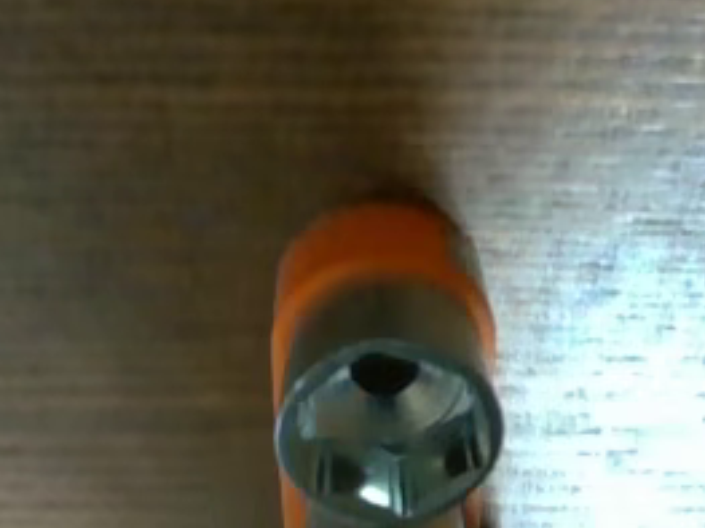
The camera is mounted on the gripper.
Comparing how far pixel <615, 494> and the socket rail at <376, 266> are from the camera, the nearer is the socket rail at <376, 266>.
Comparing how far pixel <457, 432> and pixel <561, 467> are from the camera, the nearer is pixel <457, 432>.
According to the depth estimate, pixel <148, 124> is 7.2 centimeters from the camera.
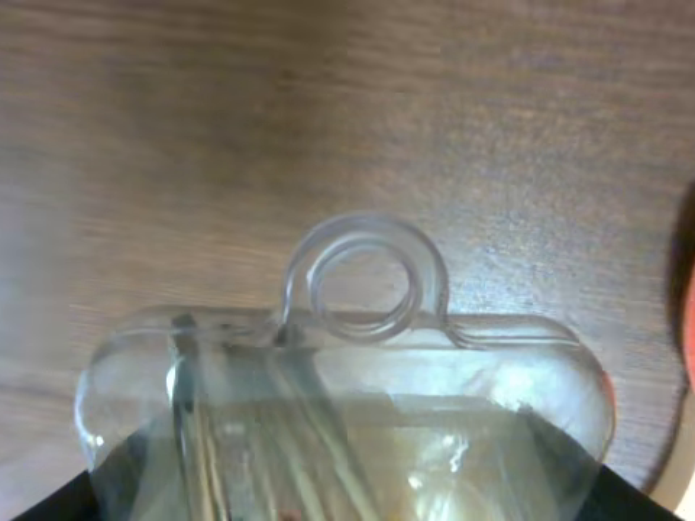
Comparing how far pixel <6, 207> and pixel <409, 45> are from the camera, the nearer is pixel <409, 45>.
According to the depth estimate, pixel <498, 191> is 17.6 centimeters from the camera.
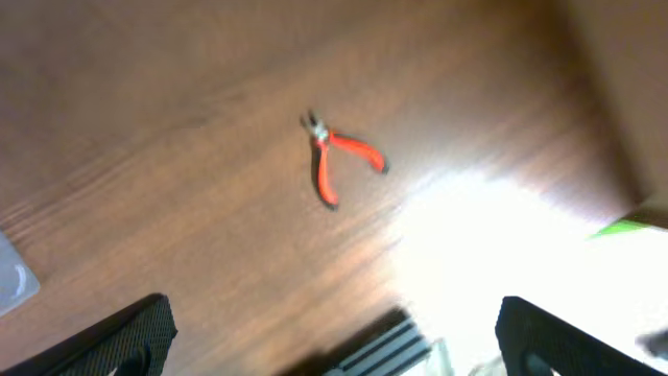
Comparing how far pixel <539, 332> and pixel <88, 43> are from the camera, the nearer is pixel <539, 332>.
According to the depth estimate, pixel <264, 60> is 37.4 centimeters from the camera.
